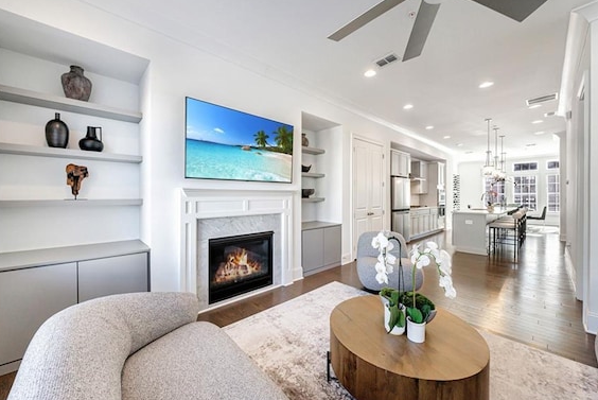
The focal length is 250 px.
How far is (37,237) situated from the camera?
7.80 feet

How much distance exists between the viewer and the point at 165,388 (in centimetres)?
110

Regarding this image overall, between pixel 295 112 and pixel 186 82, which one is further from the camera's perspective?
pixel 295 112

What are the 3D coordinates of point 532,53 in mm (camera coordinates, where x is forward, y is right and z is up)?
(2937, 2778, 1743)

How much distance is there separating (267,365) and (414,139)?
6.75 meters

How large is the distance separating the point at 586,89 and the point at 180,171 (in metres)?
4.09

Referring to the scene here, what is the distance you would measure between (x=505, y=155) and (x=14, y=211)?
13981 mm

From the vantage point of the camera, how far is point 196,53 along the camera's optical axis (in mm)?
2807

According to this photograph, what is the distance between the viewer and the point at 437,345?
145 cm

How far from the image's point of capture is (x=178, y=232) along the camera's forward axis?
8.63 feet

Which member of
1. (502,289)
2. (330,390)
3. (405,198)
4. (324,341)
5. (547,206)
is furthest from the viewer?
(547,206)

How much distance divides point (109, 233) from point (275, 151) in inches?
83.6

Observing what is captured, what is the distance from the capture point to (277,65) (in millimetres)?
3279

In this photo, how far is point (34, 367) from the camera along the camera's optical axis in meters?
0.79

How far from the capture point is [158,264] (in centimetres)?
253

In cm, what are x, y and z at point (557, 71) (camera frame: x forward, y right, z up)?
(331, 345, 172)

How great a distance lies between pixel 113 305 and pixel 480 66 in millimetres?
4489

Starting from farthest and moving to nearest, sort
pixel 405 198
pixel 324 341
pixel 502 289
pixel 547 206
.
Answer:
pixel 547 206
pixel 405 198
pixel 502 289
pixel 324 341

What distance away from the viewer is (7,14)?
6.16ft

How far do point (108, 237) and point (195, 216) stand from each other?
958 millimetres

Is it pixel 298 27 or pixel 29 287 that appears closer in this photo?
pixel 29 287

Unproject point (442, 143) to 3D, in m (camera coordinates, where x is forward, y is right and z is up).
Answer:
(8.17, 4.71, 1.85)

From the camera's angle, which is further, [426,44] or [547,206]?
[547,206]
